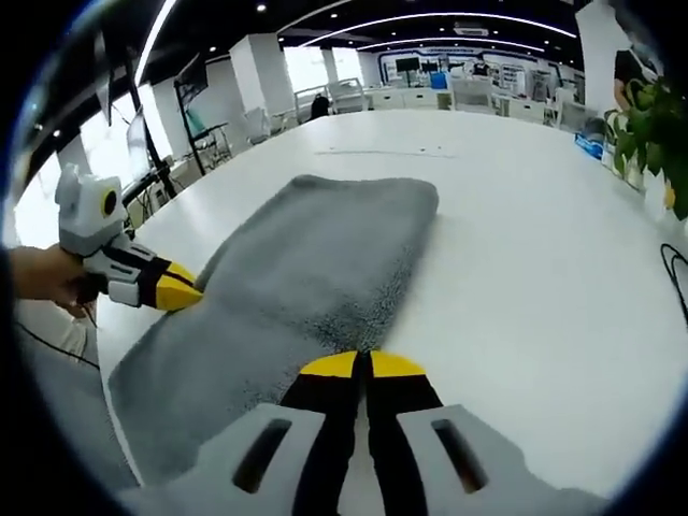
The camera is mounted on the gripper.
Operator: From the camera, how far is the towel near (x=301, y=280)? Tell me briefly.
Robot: Its depth is about 16 cm.
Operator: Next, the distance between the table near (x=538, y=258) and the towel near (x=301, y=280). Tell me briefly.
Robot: About 20 cm, straight-line.
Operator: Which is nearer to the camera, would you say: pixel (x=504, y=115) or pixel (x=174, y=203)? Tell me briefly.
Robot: Pixel (x=174, y=203).
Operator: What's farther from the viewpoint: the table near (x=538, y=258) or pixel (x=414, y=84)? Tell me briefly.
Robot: Pixel (x=414, y=84) is further away.
